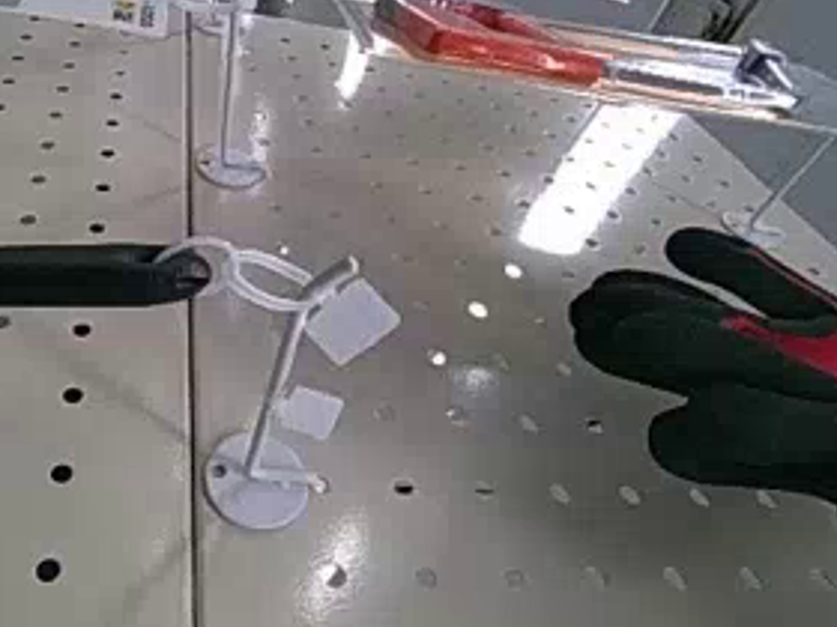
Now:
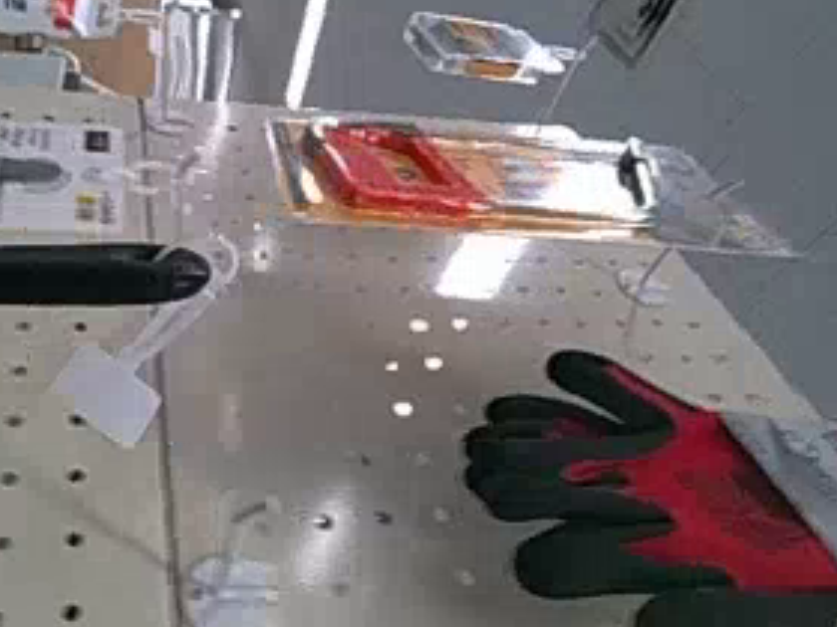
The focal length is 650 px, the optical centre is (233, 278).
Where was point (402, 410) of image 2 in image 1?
[477, 311]
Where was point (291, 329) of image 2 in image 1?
[346, 219]
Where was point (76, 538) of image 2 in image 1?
[74, 394]
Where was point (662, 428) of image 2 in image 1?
[825, 317]
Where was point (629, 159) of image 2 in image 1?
[755, 57]
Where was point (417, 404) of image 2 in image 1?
[493, 308]
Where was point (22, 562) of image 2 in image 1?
[5, 411]
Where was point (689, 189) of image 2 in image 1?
[829, 91]
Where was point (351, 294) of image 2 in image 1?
[415, 195]
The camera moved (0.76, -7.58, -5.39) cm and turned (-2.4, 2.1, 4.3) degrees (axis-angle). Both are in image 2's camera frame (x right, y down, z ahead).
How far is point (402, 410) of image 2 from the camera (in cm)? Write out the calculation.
Match in image 1: (477, 311)
Lens distortion: small
Without the rotation = (477, 311) rotated by (2.4, -2.1, -4.3) degrees = (451, 266)
Parallax in y = 266 − 410 = -144 px
Pixels from centre = 266 − 278 = -12 px
Depth = (focal length × move down − pixels from centre × move ahead) / parallax = (650 × (-7.58) − (-12) × (-5.39)) / (-144) = (-4927 − 64.68) / (-144) = -4991.68 / (-144) = 34.7 cm
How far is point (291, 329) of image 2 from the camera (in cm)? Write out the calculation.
Match in image 1: (346, 219)
Lens distortion: small
Without the rotation = (346, 219) rotated by (2.4, -2.1, -4.3) degrees = (316, 184)
Parallax in y = 184 − 329 = -145 px
Pixels from centre = 184 − 278 = -94 px
Depth = (focal length × move down − pixels from centre × move ahead) / parallax = (650 × (-7.58) − (-94) × (-5.39)) / (-145) = (-4927 − 506.66) / (-145) = -5433.66 / (-145) = 37.5 cm
